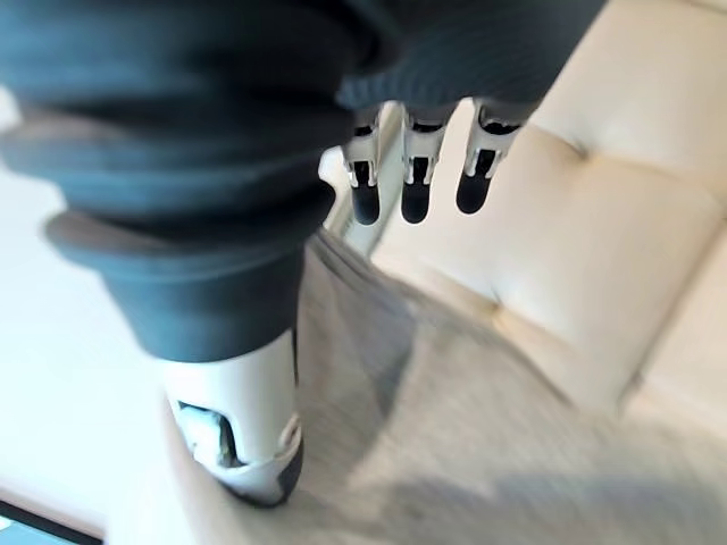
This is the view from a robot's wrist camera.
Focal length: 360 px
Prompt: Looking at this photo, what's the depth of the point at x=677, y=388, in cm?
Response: It's about 38.9 cm away.

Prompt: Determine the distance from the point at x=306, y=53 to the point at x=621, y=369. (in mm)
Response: It comes to 524 mm.

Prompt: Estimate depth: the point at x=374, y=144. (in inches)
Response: Depth: 5.7 in.

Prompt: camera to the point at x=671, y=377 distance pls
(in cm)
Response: Estimated at 40.0 cm.

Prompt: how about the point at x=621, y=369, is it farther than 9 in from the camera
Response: yep

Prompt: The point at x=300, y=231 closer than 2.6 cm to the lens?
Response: nope

